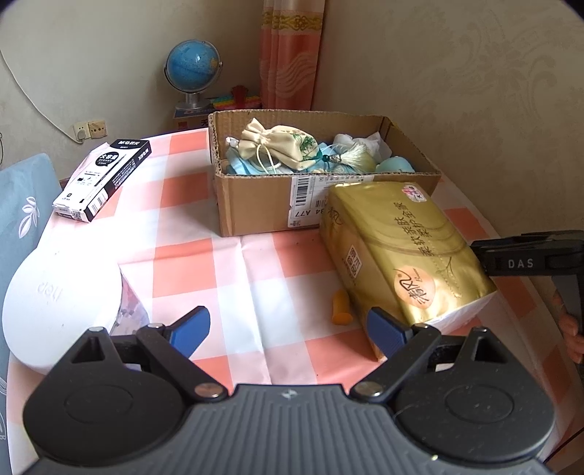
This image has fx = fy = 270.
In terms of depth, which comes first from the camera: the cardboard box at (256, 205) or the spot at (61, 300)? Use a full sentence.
Of the cardboard box at (256, 205) and the spot at (61, 300), nearest the camera position is the spot at (61, 300).
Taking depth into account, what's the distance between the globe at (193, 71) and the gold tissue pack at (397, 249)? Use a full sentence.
The real-world distance between the globe at (193, 71) and the gold tissue pack at (397, 249) is approximately 95.8 cm.
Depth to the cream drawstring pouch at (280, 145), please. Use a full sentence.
From the lens, the cream drawstring pouch at (280, 145) is about 24.0 cm away.
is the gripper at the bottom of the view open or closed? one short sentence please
the gripper is open.
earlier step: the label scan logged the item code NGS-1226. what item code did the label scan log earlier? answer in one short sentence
the label scan logged item code NGS-1226.
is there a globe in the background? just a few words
yes, there is one
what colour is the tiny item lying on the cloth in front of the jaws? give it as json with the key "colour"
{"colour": "orange"}
